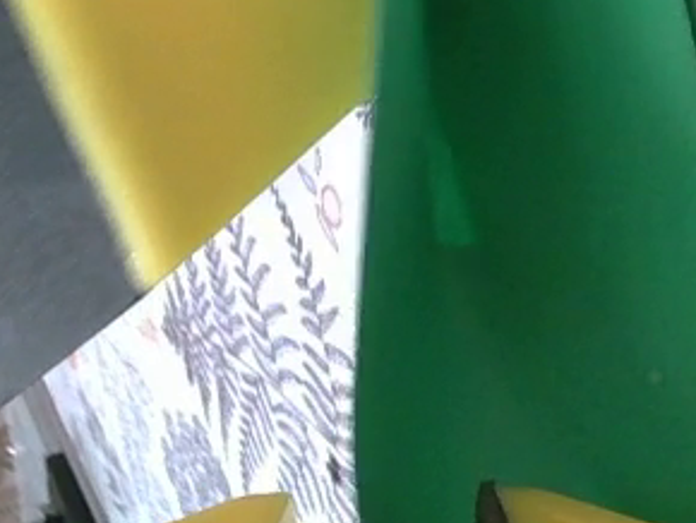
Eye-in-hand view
How far is the spot at 270,416 from the spot at 565,3? [centimetres] Answer in JSON.
=> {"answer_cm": 14.1}
Looking at this photo, what's the depth of the spot at 615,485? [centimetres] Answer in JSON.
=> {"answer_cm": 10.6}
hey which is further back, the spot at 565,3 or the spot at 270,416
Answer in JSON.
=> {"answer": "spot at 270,416"}
Camera-to-spot at 30,437 range? [centimetres] Answer in JSON.
=> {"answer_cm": 64.4}
How far is the spot at 30,437 located from the spot at 94,32? [centimetres] Answer in JSON.
=> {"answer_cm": 60.7}
When you look at this photo, can you tell me which of the two, the spot at 94,32 or the spot at 303,442, is positioned farther away from the camera that took it? Answer in JSON.
=> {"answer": "spot at 303,442"}
What's the range from the camera to the spot at 32,363? [centimetres] Answer in JSON.
=> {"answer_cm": 9.9}
need distance the spot at 615,485 to the spot at 303,442
[centimetres] Answer in JSON.
=> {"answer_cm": 10.4}
